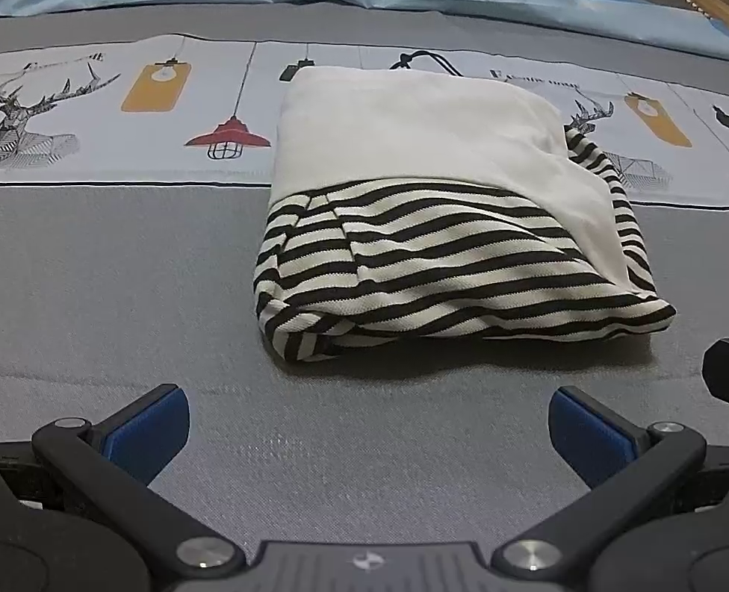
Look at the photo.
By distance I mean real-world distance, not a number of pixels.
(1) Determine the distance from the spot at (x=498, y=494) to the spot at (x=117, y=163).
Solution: 0.413 m
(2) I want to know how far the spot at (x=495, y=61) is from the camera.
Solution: 0.681 m
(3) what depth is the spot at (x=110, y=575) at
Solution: 0.055 m
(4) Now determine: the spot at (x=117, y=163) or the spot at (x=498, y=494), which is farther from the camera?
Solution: the spot at (x=117, y=163)
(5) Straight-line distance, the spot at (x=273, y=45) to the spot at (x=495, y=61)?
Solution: 0.294 m
